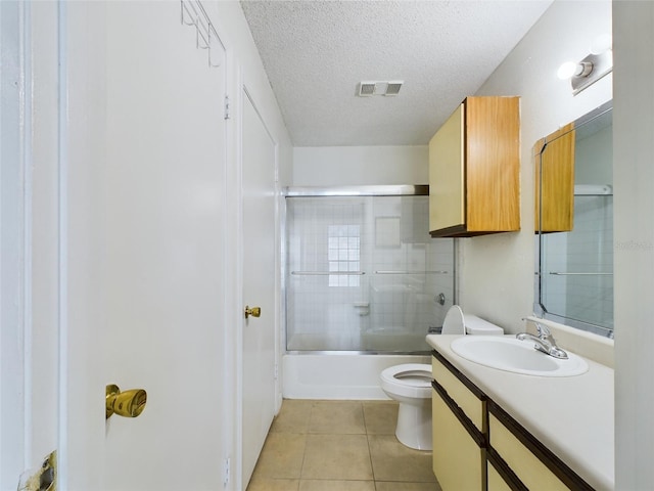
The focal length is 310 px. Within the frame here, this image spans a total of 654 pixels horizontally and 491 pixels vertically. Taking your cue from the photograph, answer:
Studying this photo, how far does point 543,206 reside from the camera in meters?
1.52

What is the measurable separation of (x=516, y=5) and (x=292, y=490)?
2.67 m

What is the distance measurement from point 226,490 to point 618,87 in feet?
5.45

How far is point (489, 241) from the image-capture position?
6.79ft

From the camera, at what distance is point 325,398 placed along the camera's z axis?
2691 mm

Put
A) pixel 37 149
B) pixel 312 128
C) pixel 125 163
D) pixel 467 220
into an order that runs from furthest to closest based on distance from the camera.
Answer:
pixel 312 128 > pixel 467 220 > pixel 125 163 > pixel 37 149

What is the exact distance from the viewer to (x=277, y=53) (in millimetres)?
1824

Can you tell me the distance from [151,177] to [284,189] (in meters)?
2.07

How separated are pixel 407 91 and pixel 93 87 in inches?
87.0

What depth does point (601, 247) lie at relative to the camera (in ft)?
3.84

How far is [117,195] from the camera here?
626 mm

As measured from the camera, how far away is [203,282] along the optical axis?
1049 millimetres

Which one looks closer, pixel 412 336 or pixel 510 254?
pixel 510 254

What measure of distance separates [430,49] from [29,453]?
2182mm

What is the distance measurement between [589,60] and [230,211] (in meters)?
1.56

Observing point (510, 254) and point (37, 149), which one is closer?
point (37, 149)

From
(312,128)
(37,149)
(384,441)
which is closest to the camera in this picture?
(37,149)

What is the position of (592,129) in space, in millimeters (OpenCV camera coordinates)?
(1058, -463, 1234)

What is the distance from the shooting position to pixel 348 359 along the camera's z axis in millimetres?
2744

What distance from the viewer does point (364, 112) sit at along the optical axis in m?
2.54

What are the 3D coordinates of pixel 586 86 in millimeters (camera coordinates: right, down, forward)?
(1049, -643, 1253)

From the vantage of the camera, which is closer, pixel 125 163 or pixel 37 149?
pixel 37 149

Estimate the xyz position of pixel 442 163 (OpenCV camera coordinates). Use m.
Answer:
(0.75, -0.53, 2.00)
